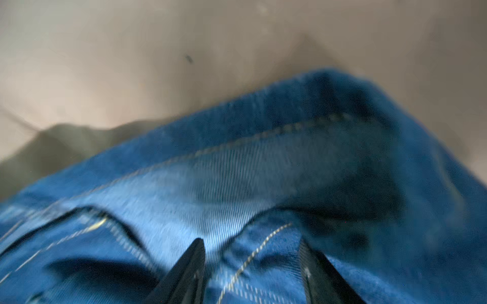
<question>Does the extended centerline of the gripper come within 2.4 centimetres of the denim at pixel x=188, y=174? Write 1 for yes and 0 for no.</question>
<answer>0</answer>
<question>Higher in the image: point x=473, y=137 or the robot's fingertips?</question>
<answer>point x=473, y=137</answer>
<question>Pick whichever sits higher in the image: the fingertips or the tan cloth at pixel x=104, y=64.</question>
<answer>the tan cloth at pixel x=104, y=64</answer>
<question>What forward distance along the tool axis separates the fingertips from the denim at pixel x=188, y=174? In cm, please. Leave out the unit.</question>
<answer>3.0</answer>
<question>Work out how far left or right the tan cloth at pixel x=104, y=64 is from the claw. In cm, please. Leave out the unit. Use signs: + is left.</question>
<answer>8.9</answer>
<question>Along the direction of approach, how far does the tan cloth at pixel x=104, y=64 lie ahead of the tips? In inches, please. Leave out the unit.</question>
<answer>2.2</answer>
